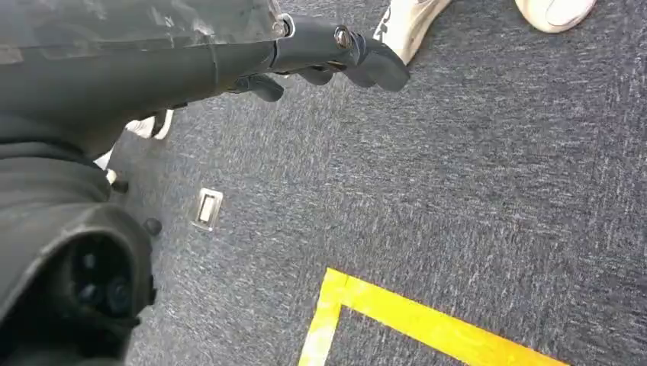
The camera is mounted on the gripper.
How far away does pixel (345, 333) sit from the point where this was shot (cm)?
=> About 70.8 cm
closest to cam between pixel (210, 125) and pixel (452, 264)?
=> Pixel (452, 264)
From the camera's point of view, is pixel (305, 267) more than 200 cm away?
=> No
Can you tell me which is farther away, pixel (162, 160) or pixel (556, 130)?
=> Pixel (162, 160)
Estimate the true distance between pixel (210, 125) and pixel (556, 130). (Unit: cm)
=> About 105.0 cm
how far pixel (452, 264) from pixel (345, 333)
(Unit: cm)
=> About 27.3 cm
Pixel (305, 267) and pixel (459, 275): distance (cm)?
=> About 36.0 cm
